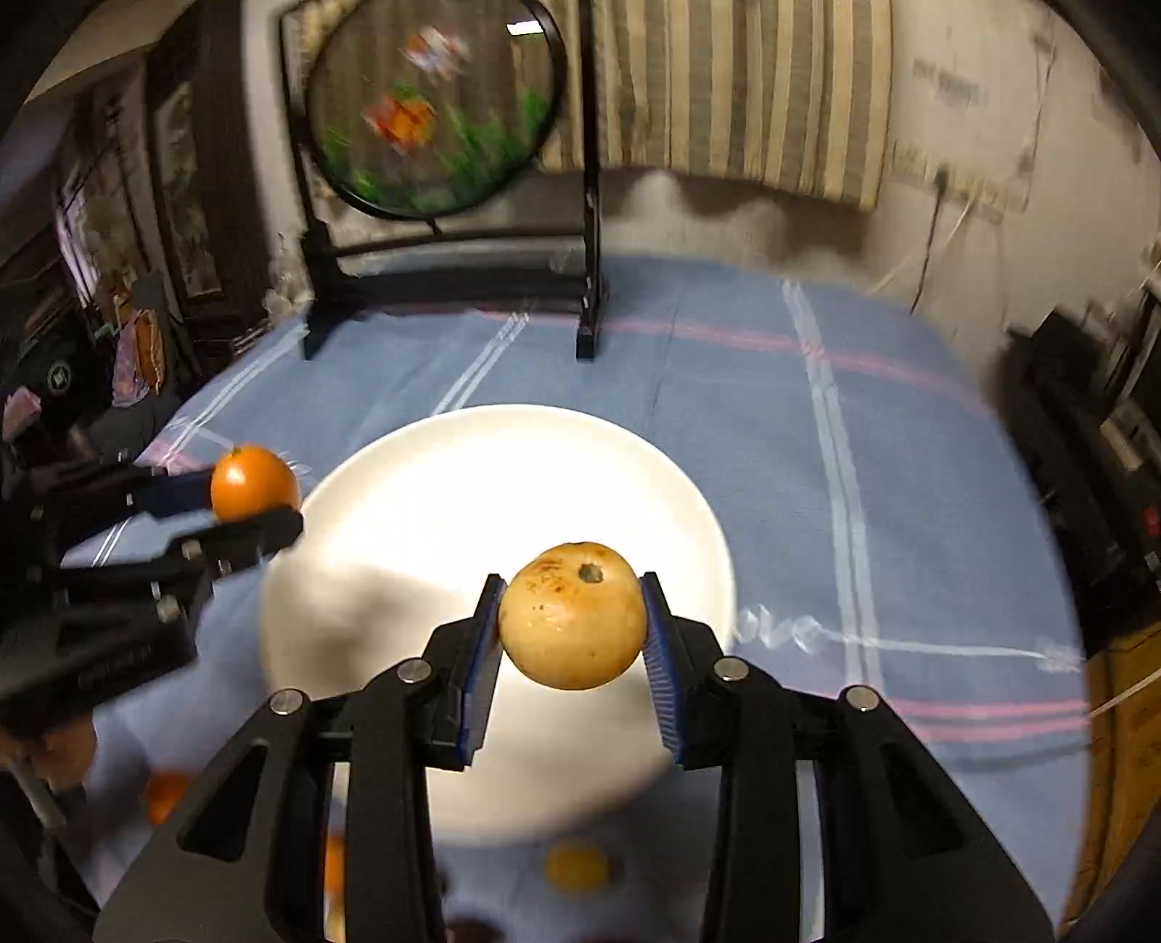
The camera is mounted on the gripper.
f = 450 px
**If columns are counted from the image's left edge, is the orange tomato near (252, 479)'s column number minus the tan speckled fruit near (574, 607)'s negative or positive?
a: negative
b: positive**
a: negative

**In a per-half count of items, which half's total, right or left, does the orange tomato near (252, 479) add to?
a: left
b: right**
a: left

